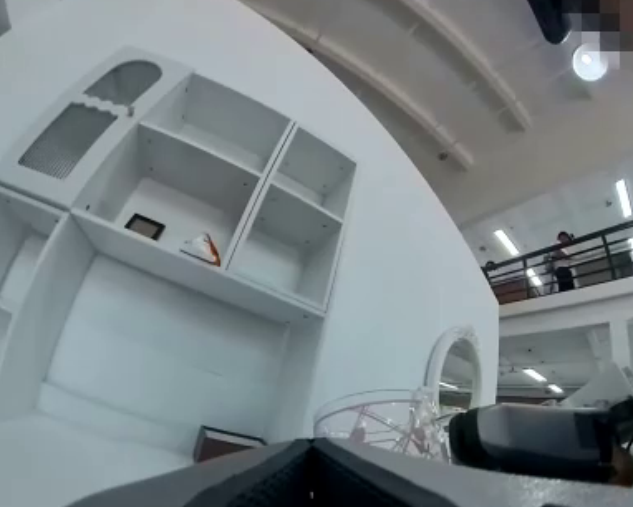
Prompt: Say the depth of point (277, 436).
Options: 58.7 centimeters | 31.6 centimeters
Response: 58.7 centimeters

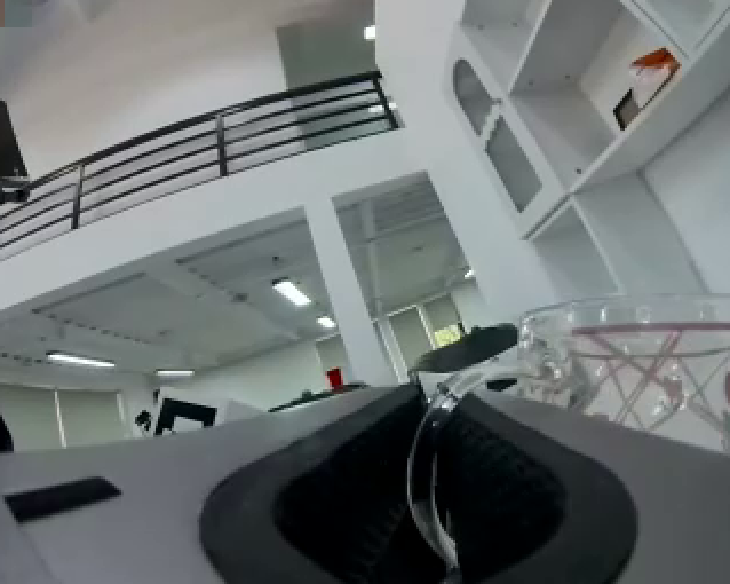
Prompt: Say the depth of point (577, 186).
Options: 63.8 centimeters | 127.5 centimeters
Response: 63.8 centimeters

